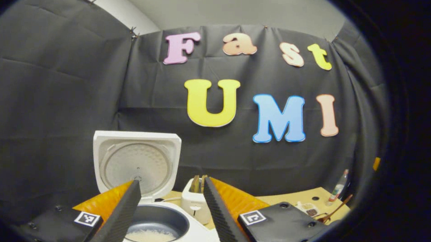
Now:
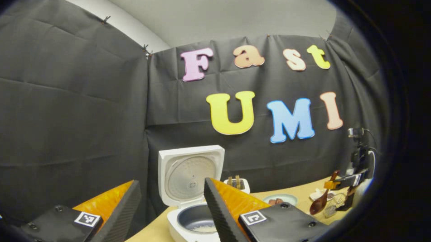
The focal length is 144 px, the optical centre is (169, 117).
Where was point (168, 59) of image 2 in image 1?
[153, 41]
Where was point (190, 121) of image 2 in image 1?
[164, 107]
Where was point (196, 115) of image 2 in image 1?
[171, 101]
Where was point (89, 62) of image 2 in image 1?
[66, 39]
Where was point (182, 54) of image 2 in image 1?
[167, 37]
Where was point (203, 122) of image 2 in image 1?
[178, 109]
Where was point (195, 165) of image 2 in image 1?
[139, 154]
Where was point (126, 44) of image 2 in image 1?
[112, 23]
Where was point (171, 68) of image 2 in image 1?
[153, 50]
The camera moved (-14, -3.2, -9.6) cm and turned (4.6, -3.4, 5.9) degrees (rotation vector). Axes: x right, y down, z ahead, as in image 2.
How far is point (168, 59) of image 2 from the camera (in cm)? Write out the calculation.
Match in image 1: (153, 41)
Lens distortion: too large to triangulate
Estimated depth ≈ 133.0 cm
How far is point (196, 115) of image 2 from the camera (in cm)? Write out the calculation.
Match in image 1: (171, 101)
Lens distortion: small
Without the rotation = (171, 101) rotated by (-4.6, 3.4, -5.9) degrees = (178, 112)
Parallax in x = 178 − 196 = -18 px
Pixels from centre = 178 − 169 = 9 px
Depth = (focal length × move right − pixels from centre × move ahead) / parallax = (144 × (-14) − 9 × (-9.6)) / (-18) = (-2016 − (-86.4)) / (-18) = -1929.6 / (-18) = 107.2 cm
